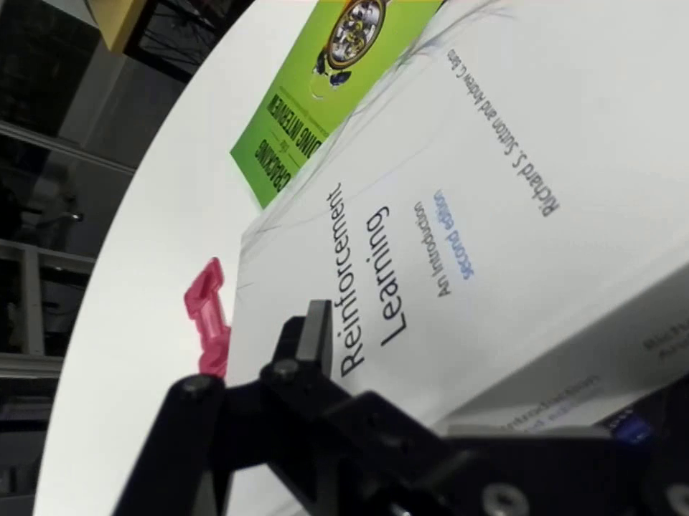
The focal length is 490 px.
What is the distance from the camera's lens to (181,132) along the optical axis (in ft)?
2.485

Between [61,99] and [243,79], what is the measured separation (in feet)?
12.822

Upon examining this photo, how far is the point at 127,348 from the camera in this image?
0.719 meters

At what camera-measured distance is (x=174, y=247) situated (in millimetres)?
682

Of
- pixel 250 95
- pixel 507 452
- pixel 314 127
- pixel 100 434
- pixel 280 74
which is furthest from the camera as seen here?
pixel 100 434

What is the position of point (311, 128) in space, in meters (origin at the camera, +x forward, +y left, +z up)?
(0.410, 0.027, 0.108)

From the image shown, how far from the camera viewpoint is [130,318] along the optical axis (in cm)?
73.7

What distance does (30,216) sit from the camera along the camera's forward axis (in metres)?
3.869

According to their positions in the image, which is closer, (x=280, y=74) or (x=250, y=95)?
(x=280, y=74)

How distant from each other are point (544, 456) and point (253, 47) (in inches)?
25.95

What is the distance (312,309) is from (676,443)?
0.098 metres

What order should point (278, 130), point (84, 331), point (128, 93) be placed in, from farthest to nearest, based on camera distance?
1. point (128, 93)
2. point (84, 331)
3. point (278, 130)

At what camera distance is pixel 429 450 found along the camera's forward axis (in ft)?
0.273

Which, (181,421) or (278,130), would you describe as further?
(278,130)

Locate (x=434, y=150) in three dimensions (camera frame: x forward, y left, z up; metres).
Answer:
(0.184, -0.034, 0.041)

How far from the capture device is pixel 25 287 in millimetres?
2359

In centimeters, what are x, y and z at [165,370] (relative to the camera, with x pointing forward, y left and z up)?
(61.6, 21.9, -13.9)

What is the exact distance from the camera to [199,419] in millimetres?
99

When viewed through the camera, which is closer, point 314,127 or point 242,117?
point 314,127

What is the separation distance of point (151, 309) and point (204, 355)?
0.182m

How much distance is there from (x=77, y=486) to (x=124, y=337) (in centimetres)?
22.6

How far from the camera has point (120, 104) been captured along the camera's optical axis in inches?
139.43

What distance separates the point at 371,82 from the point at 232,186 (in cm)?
28.4
